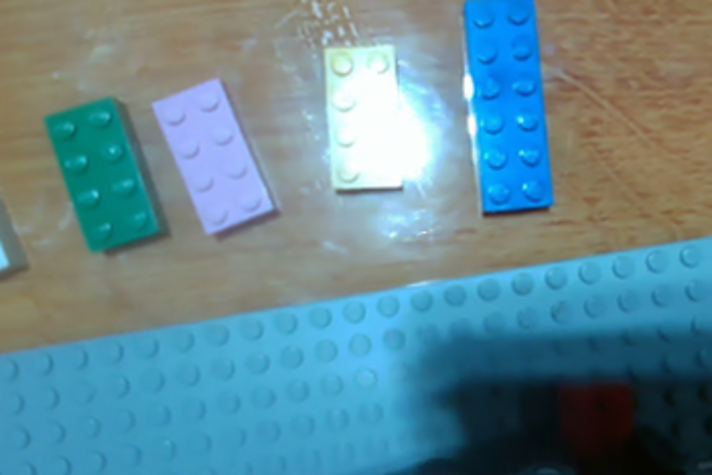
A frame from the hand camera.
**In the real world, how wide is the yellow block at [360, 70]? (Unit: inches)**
I'd put it at 0.6 in.

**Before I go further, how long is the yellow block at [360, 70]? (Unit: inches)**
1.3 in or so.

